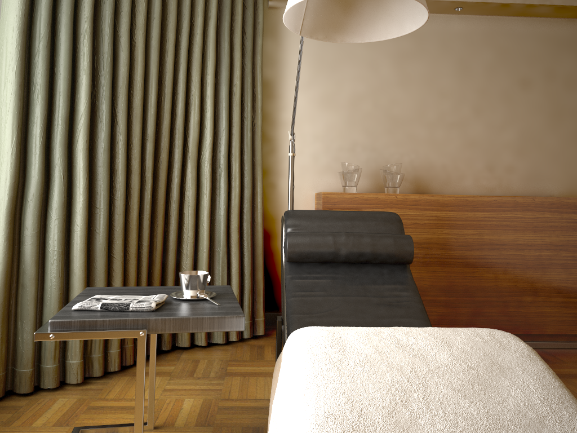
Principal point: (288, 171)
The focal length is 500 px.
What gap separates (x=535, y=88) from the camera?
3.48 metres

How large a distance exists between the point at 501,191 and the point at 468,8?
1270 mm

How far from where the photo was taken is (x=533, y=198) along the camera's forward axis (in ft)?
9.79

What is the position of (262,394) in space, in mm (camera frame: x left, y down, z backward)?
(114, 968, -2159)

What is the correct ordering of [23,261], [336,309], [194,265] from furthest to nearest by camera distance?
[194,265] → [23,261] → [336,309]

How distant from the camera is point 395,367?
1109mm

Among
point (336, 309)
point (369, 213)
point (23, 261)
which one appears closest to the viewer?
point (336, 309)

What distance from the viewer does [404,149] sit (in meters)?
3.41

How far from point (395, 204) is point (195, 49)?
1467mm

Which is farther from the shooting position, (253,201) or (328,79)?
(328,79)

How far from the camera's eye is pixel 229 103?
302 cm

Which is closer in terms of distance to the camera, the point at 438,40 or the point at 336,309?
the point at 336,309

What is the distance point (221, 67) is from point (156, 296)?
175 cm

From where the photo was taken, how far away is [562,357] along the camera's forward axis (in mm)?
2788

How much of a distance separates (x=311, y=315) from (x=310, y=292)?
13cm

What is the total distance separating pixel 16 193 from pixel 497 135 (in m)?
2.94

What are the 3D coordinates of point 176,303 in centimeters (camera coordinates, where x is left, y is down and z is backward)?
(35, 41, -155)

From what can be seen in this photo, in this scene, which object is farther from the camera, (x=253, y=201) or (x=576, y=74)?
(x=576, y=74)

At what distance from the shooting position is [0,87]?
2.09 meters

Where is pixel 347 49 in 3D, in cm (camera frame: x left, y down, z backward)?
(-41, -84, -344)

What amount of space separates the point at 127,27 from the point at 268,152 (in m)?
1.26

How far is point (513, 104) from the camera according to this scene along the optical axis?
3468mm

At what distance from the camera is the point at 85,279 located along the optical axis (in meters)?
2.24
